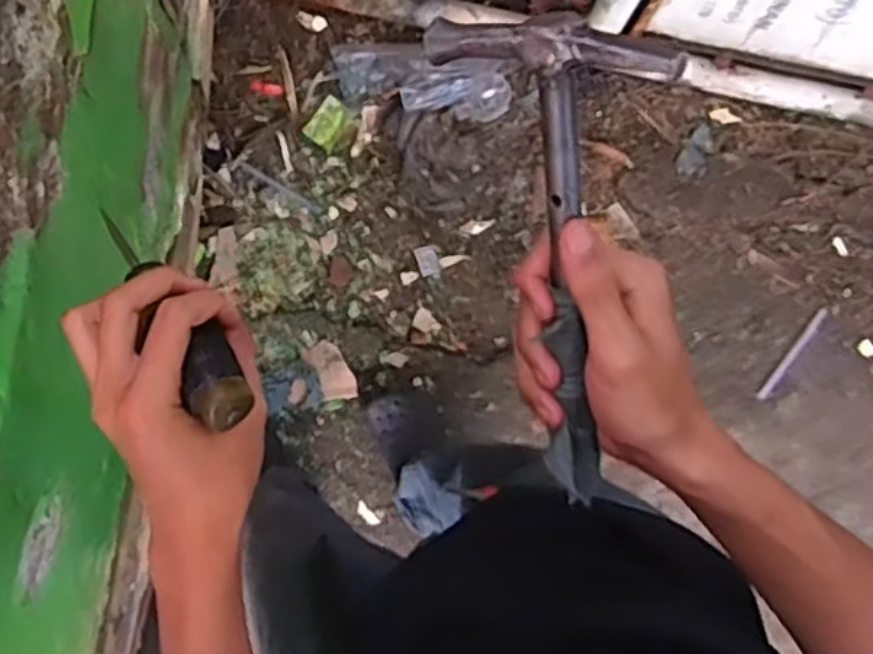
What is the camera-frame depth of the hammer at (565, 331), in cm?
36.9
